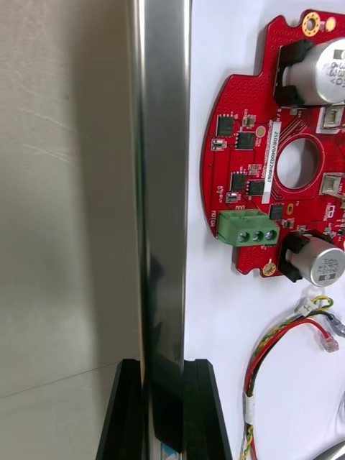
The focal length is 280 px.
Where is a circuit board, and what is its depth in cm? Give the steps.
Location: (240, 157)
Edges: (273, 20), (273, 275)
Size in pixels = 275 - 20 = 255 px
True size ≈ 10.5 cm
Distance from the camera = focal length × true size / size in pixels = 280 × 10.5 / 255 = 11.5 cm
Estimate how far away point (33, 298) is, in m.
0.102
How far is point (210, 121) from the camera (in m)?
0.106
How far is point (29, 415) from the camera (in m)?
0.116
